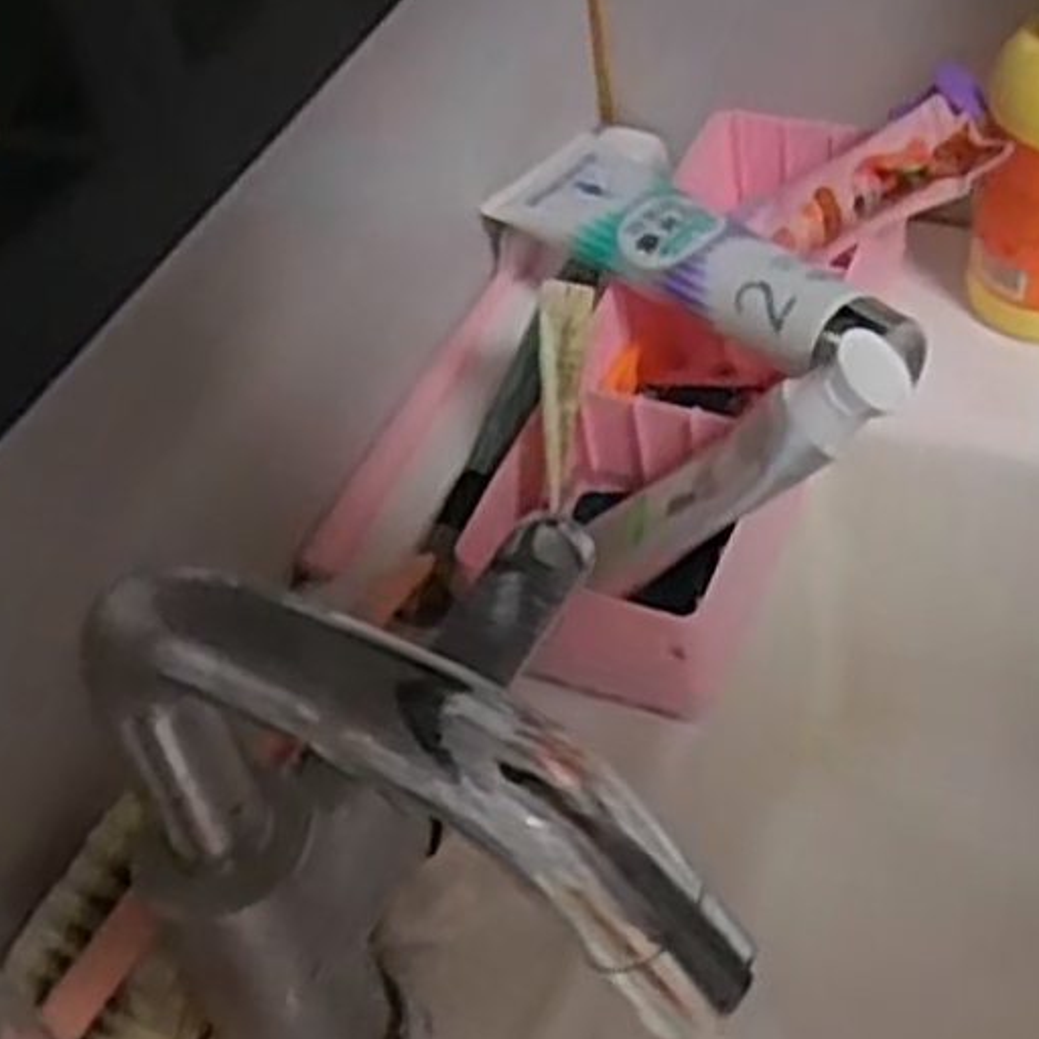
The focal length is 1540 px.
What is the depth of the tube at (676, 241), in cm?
52.7
